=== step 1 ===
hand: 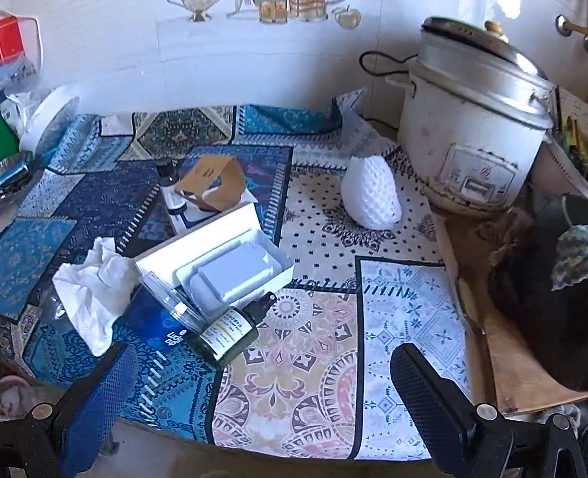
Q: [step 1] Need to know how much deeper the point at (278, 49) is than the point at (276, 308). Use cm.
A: 18.3
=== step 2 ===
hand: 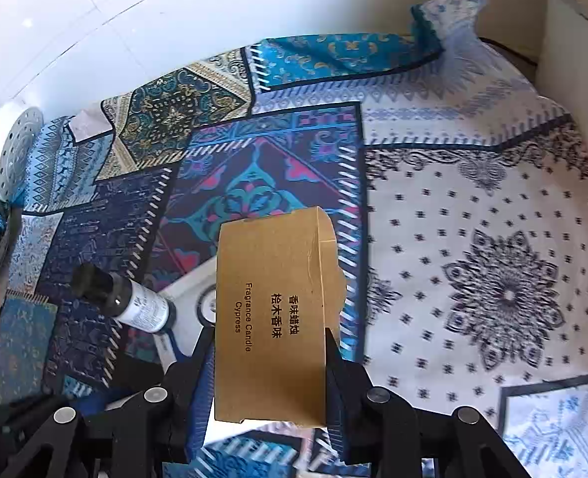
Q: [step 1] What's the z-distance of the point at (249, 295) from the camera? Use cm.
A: 29.7
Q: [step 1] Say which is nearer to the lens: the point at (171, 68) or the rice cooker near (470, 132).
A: rice cooker near (470, 132)
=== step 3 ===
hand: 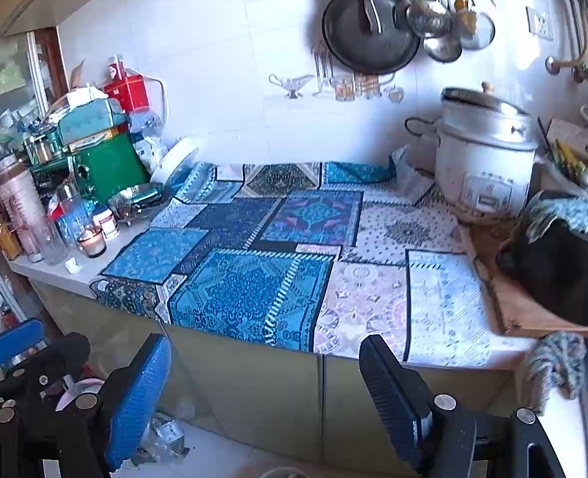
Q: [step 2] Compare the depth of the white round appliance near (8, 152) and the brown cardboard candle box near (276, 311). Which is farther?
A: white round appliance
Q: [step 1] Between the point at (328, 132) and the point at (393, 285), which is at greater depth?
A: point at (328, 132)
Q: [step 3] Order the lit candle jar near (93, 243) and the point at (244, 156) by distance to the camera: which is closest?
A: lit candle jar near (93, 243)
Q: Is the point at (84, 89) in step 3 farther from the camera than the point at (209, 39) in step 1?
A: yes
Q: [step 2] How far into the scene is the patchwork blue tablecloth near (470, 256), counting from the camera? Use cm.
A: 19.2
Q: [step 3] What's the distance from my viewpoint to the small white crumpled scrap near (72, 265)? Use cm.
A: 59.1
